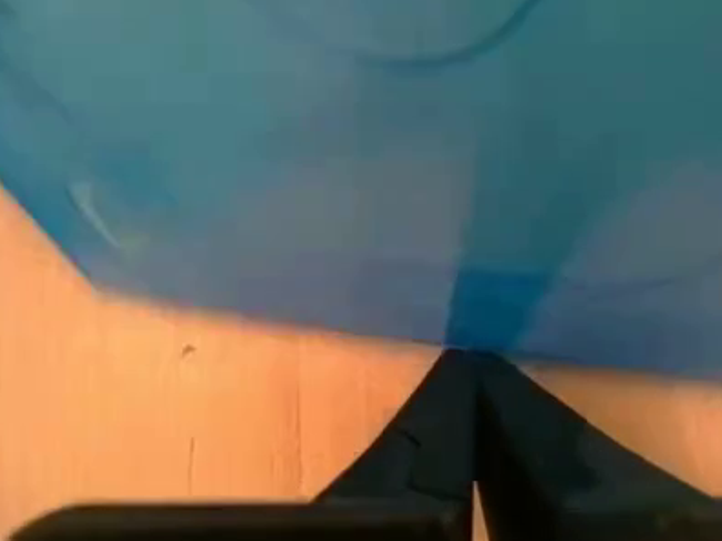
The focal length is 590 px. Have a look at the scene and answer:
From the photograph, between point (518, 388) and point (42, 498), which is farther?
point (42, 498)

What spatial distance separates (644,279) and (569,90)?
1.48 inches

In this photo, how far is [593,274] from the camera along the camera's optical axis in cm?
10.4

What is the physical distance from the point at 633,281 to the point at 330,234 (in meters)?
0.058

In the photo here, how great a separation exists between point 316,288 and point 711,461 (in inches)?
3.16

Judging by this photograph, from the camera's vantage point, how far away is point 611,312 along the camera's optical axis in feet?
0.339

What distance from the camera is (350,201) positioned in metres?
0.119

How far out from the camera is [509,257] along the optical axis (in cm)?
10.9

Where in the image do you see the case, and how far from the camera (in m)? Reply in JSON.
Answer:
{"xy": [558, 139], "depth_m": 0.107}

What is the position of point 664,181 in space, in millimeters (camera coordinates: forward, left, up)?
(101, -54, 16)

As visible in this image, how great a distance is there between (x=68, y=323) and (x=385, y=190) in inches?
3.26

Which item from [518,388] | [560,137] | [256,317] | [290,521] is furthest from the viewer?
[256,317]

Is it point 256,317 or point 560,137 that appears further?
point 256,317

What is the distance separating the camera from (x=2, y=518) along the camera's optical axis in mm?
139

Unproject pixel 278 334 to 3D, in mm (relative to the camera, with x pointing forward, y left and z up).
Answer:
(126, 17, -13)

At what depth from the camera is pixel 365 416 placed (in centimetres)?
11.8

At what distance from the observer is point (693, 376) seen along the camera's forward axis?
99 mm

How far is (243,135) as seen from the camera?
0.416 feet
